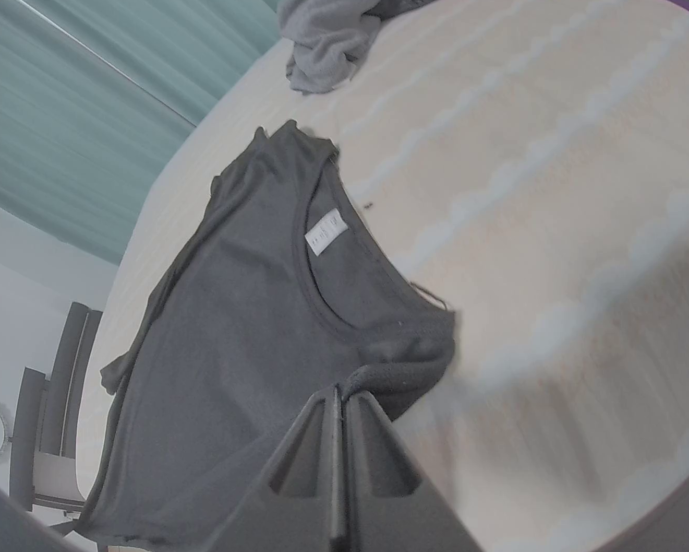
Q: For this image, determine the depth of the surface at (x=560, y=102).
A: 4.8 inches
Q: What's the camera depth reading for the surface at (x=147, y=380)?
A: 11.9 inches
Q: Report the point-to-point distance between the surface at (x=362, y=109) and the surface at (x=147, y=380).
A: 16.7 inches
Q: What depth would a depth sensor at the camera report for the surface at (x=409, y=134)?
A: 7.5 inches
